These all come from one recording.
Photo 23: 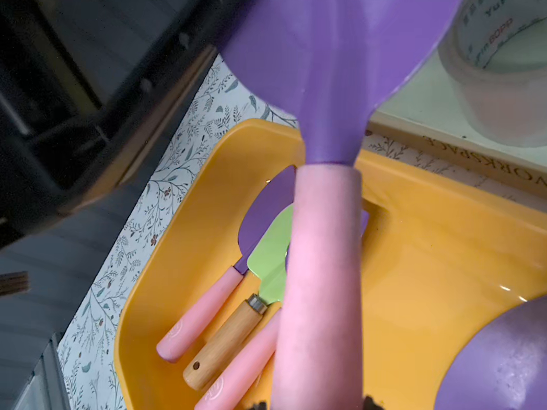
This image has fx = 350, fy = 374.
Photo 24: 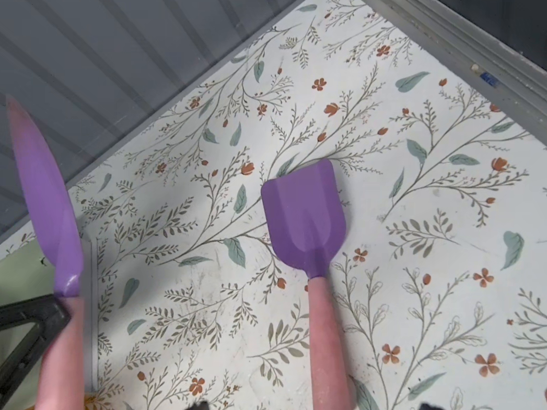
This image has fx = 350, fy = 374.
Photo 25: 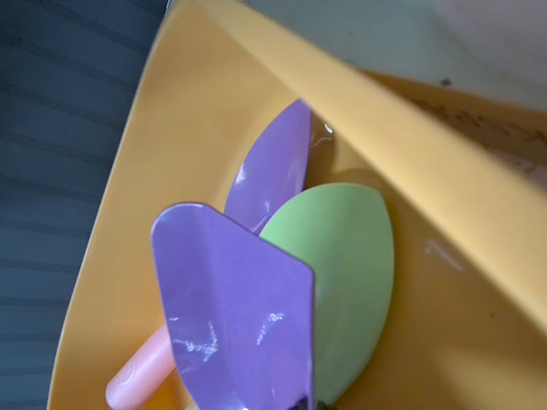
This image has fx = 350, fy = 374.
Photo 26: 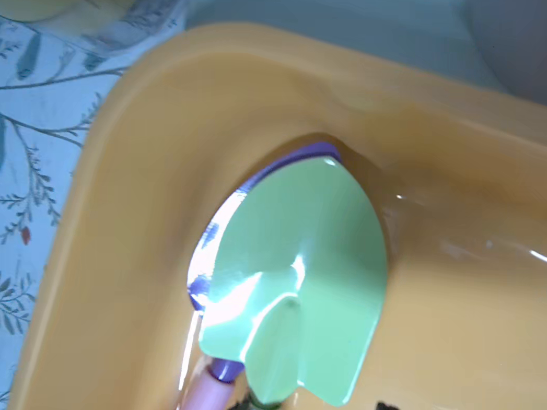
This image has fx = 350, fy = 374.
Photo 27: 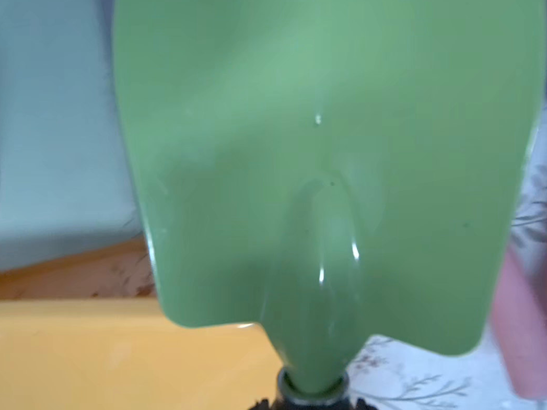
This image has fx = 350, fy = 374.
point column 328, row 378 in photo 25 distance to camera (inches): 4.5
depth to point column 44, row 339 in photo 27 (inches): 9.4
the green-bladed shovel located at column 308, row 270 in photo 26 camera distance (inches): 5.7
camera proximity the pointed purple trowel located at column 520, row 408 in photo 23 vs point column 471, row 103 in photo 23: pointed purple trowel located at column 520, row 408 in photo 23
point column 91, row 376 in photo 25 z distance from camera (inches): 9.1
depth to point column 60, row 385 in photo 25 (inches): 8.8
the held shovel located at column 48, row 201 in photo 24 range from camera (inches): 8.7
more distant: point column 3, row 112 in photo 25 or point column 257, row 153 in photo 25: point column 3, row 112 in photo 25
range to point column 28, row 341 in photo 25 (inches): 21.9
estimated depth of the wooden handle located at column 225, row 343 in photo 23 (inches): 12.3
